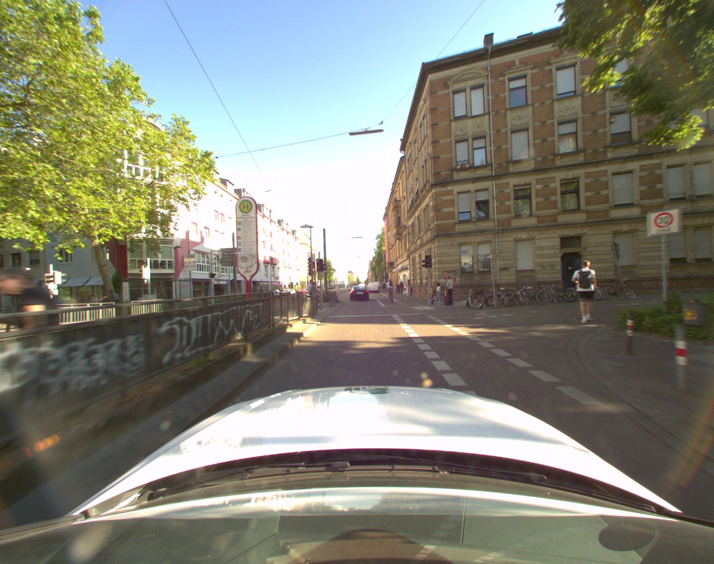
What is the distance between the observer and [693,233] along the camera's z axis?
15.5 m

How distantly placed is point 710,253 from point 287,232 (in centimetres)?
6750

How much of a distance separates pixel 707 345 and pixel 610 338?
142cm

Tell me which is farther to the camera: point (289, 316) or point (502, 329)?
point (289, 316)

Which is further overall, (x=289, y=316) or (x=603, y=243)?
(x=603, y=243)

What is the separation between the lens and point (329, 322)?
35.2 feet

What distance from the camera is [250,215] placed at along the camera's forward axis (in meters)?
6.80

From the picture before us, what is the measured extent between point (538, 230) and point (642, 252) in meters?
5.78

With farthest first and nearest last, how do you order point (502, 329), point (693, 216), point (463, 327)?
point (693, 216) → point (463, 327) → point (502, 329)

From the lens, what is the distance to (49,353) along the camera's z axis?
7.16 feet

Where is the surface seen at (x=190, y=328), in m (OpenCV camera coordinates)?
(-2.35, 0.65, 3.93)

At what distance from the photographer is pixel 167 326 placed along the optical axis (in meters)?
3.47

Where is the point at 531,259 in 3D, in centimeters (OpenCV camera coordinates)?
(1183, -152, 1817)

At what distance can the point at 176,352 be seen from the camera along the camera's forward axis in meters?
3.62

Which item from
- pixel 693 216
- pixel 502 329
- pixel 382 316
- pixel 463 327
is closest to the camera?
pixel 502 329

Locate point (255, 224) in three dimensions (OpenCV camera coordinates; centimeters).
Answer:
(-249, -139, 679)

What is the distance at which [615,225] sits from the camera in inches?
650

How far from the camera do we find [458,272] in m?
19.3

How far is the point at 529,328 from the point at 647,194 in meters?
16.1

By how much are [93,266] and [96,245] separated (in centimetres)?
207

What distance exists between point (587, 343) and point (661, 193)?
17675 millimetres

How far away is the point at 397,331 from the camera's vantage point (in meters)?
8.11

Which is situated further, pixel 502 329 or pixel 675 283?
pixel 675 283
